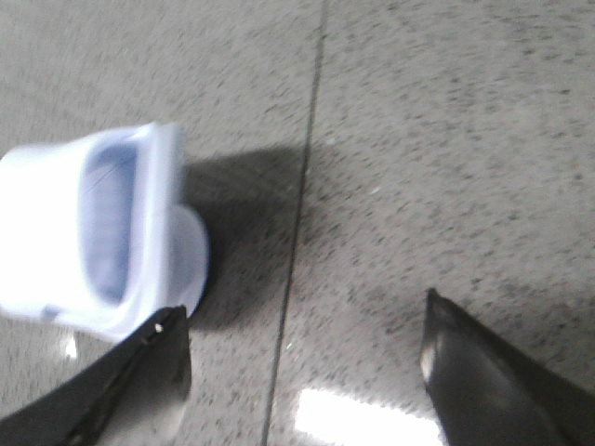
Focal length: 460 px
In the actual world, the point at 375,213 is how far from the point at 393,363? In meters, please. 0.067
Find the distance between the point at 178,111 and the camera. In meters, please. 0.318
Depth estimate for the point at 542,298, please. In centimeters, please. 17.0
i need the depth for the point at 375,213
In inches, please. 8.5
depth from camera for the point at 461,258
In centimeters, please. 18.9
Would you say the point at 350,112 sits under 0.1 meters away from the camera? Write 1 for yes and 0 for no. 0
